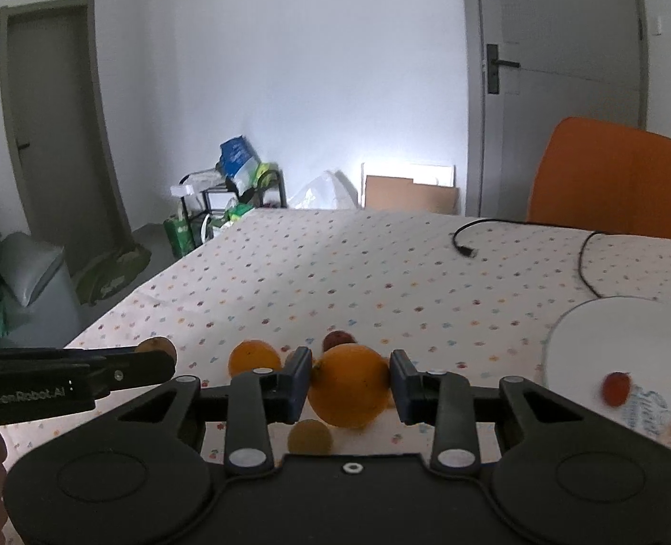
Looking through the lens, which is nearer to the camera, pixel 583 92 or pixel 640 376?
pixel 640 376

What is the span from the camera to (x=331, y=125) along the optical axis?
5.639ft

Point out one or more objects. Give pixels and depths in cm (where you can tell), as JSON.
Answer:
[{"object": "black cable", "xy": [582, 261]}, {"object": "small yellow-brown fruit", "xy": [310, 437], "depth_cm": 19.5}, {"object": "white plate", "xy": [629, 328], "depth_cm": 21.9}, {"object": "worktop", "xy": [391, 280], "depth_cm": 36.7}, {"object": "dark red fruit", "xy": [338, 338]}]

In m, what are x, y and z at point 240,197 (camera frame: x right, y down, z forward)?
(-0.531, -0.416, 1.898)

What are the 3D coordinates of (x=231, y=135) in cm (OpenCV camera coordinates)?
(-63.0, -81.9, 196.0)

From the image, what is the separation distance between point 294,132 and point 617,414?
1890 millimetres

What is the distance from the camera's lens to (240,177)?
70.77 inches

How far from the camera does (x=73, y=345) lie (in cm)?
31.1

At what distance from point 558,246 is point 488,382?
27.0 centimetres

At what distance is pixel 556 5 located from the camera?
0.987 metres

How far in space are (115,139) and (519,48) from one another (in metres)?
2.627

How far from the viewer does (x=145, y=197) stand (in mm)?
2480

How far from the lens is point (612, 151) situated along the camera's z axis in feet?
1.683

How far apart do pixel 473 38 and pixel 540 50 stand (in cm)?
30.7

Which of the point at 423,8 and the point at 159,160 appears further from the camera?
the point at 159,160

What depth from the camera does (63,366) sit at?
10.7 centimetres

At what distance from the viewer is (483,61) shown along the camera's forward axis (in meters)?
1.271
